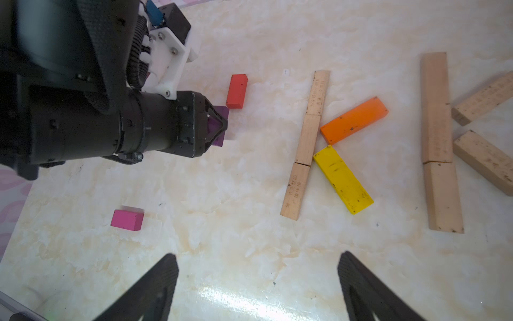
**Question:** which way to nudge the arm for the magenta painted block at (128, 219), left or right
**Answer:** Left.

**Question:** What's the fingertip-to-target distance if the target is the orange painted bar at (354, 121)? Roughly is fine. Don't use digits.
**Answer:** Twenty-four centimetres.

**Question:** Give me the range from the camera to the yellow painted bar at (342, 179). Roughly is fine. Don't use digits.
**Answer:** Twenty-five centimetres.

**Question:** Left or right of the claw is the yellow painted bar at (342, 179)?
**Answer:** Right.

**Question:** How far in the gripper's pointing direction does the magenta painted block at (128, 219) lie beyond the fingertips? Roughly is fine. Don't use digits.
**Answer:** Nineteen centimetres.

